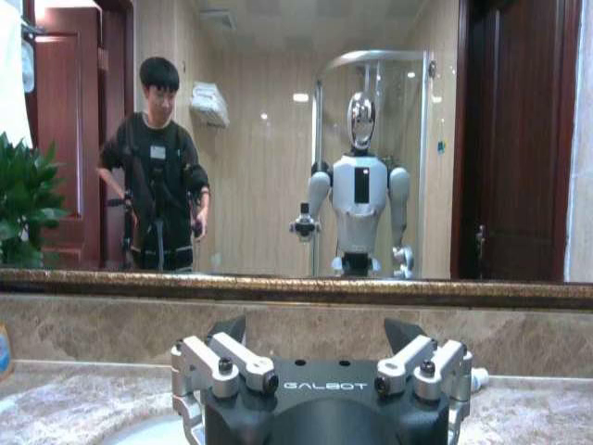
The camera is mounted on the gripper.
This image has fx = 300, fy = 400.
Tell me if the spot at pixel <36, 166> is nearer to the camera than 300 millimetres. no
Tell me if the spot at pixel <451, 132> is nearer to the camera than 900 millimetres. no
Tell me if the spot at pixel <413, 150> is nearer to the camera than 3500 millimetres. yes
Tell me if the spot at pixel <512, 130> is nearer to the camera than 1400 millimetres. yes
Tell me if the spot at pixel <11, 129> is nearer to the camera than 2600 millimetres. yes
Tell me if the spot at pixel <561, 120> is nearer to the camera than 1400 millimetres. yes
